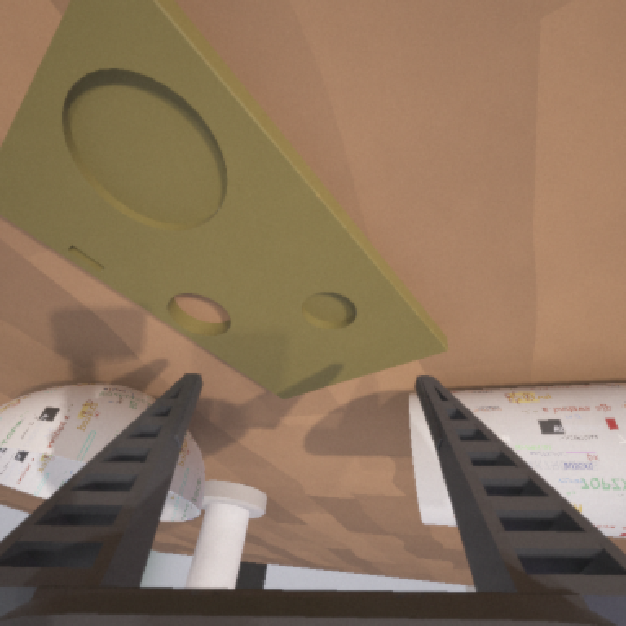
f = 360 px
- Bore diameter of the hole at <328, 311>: 1 inch
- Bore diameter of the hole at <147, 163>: 2 inches
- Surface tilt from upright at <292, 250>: 90 deg
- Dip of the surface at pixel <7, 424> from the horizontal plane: 82 deg
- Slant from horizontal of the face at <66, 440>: 86 deg
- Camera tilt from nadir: 49 deg
